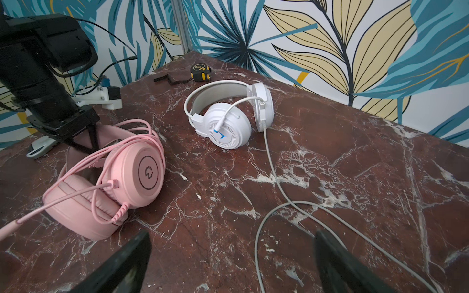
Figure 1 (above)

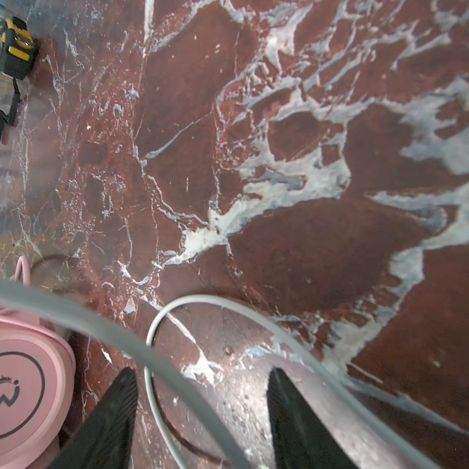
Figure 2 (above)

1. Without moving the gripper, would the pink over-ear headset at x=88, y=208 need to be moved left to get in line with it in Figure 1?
No.
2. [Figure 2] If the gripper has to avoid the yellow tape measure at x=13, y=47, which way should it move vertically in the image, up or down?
Down.
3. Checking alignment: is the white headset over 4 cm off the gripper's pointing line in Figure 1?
No.
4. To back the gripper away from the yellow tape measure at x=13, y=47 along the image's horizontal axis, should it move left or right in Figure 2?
Right.
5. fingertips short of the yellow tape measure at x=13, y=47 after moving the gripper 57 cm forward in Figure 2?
No.
